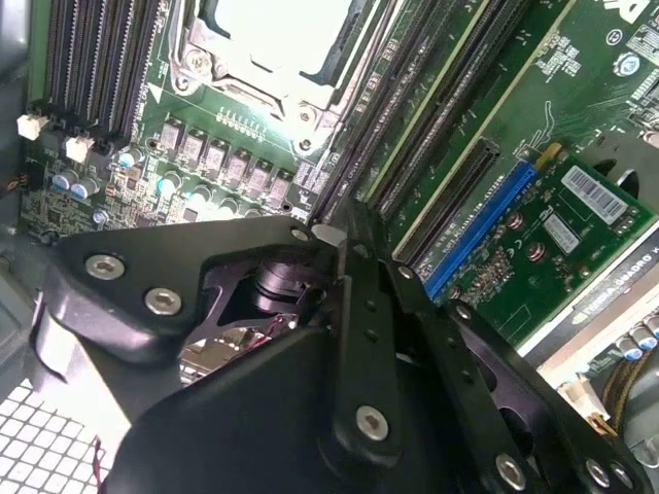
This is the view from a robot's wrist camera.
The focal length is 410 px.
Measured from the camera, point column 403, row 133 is 16.7 cm away.
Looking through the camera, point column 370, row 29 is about 14.7 cm away.
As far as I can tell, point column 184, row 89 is 16.7 cm from the camera.
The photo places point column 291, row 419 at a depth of 6.5 cm.
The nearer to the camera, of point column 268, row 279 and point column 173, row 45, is point column 268, row 279.
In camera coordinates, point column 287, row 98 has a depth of 16.1 cm.
